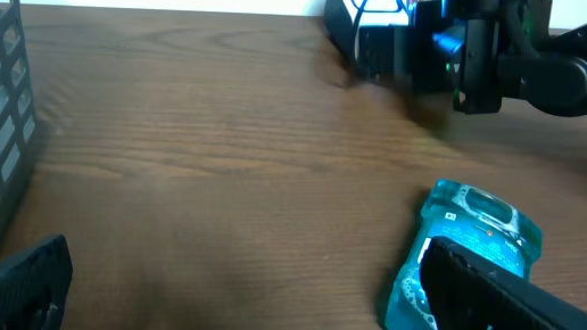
hmm, the teal pack located at (466, 215)... left of my hand or right?
Answer: Going by the photo, right.
Along the approach direction, how far is the teal pack located at (466, 215) past the fingertips?
Answer: That'd be 129 mm.
